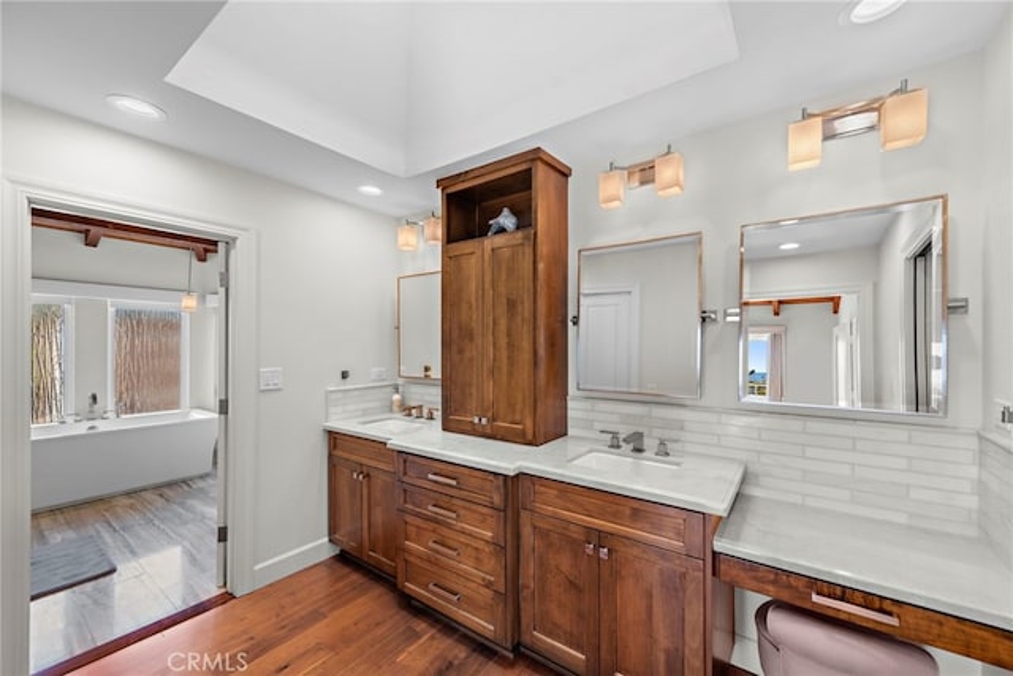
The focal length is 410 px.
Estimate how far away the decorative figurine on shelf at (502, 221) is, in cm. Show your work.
Endpoints: (488, 223), (518, 223)
Physical size ≈ 18.1 cm
Size in pixels = 518 - 488 = 30 px
Distance from the camera = focal length × physical size / size in pixels = 410 × 18.1 / 30 = 247.4 cm
